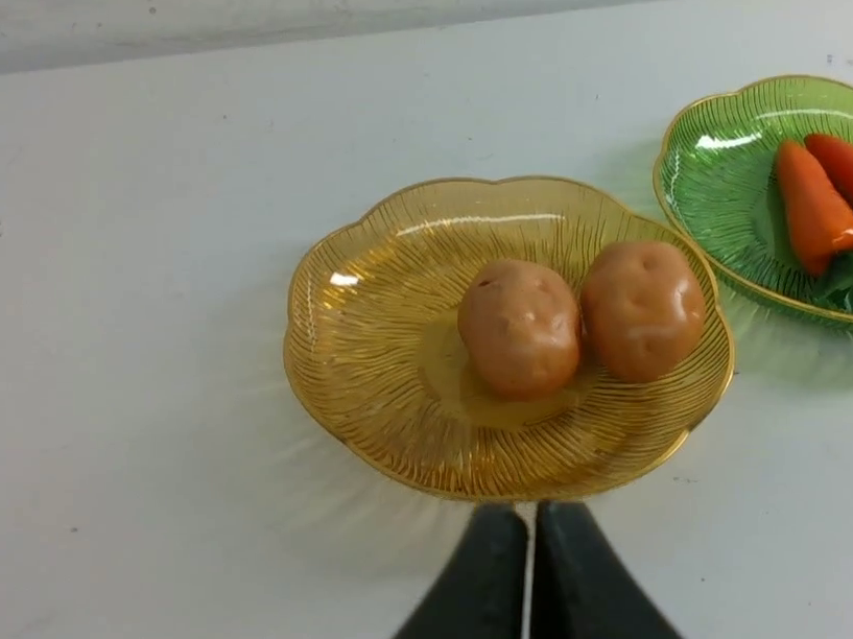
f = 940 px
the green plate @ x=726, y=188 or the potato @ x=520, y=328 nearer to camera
the potato
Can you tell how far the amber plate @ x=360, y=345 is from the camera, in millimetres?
537 millimetres
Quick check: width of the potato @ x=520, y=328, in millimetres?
64 millimetres
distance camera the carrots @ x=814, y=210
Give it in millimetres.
599 millimetres
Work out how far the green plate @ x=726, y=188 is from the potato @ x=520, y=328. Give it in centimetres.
24.5 centimetres
